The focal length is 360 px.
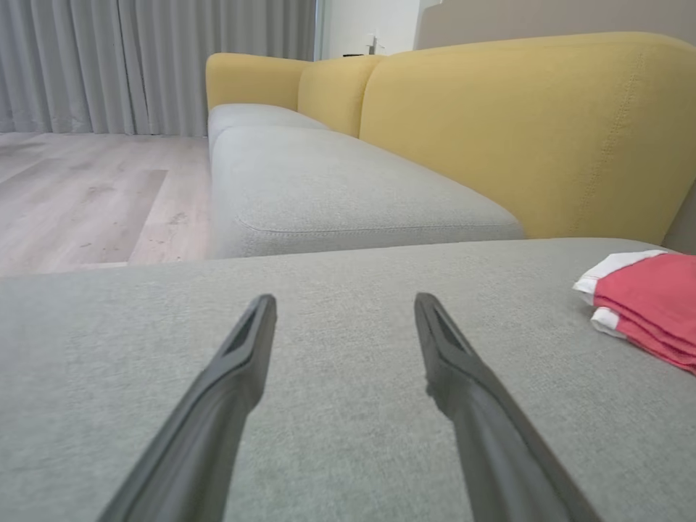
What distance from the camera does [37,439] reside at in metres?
0.14

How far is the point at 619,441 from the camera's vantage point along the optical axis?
16.8cm

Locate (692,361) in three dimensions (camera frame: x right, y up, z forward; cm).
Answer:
(22.2, -6.5, 22.0)

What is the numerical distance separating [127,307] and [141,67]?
3.39 m

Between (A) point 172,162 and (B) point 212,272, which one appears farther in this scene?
(A) point 172,162

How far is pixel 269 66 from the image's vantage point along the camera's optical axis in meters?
2.41

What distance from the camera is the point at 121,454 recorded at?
13.9 cm

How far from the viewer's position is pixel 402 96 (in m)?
1.20

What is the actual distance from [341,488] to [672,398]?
20.3cm

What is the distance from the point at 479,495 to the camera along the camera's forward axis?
0.07 meters

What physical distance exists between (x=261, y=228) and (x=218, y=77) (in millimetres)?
2325

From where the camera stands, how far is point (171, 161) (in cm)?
222.4

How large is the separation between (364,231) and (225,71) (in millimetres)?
2338

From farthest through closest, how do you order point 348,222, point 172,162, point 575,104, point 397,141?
point 172,162 → point 397,141 → point 575,104 → point 348,222

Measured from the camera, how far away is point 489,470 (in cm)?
6.5

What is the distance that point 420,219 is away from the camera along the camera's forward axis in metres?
0.60

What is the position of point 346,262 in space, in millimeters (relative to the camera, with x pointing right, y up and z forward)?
(-1, -2, 335)

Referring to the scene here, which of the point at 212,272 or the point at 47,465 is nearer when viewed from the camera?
the point at 47,465

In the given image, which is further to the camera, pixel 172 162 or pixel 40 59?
pixel 40 59

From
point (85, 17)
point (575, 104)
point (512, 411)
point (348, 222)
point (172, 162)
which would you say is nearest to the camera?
point (512, 411)

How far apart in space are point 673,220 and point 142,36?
3475mm

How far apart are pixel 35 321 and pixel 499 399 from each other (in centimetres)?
27.1

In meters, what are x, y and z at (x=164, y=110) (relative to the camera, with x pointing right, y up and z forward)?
(-1.552, 1.273, 2.994)
